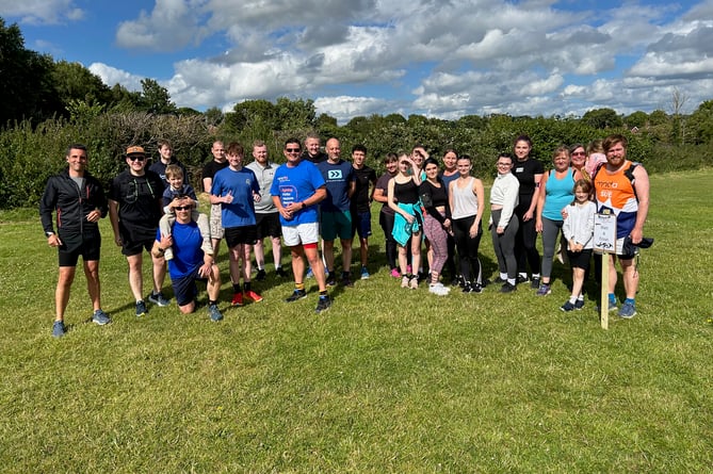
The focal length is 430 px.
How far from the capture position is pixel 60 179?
485 cm

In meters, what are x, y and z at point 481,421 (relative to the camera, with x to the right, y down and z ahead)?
(0.92, 1.36, 3.21)

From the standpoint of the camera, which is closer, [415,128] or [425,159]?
[425,159]

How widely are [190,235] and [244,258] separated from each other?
0.90 meters

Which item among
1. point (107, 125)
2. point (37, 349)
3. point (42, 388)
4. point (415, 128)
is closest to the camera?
point (42, 388)

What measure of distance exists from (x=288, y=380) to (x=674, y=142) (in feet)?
179

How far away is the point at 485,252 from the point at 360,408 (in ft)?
18.4

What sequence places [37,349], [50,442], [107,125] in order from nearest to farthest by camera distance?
[50,442] → [37,349] → [107,125]

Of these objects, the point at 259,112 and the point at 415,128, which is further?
the point at 259,112

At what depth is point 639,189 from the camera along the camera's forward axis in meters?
4.53

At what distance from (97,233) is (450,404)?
4331 millimetres

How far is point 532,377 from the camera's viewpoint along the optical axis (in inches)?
148

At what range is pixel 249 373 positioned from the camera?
13.0ft

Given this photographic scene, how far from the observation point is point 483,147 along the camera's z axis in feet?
87.5

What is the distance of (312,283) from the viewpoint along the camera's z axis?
6668 mm

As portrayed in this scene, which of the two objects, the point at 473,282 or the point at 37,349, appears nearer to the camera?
the point at 37,349

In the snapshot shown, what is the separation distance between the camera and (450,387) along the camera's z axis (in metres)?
3.67

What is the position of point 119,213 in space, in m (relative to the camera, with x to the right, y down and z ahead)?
(-2.97, -0.29, 5.44)

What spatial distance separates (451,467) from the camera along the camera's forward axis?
279cm

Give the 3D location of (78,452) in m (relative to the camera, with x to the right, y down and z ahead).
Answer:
(-1.94, 1.50, 3.02)

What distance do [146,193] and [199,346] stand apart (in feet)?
7.13

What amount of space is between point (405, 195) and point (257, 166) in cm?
247

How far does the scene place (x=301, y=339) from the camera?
15.3 ft
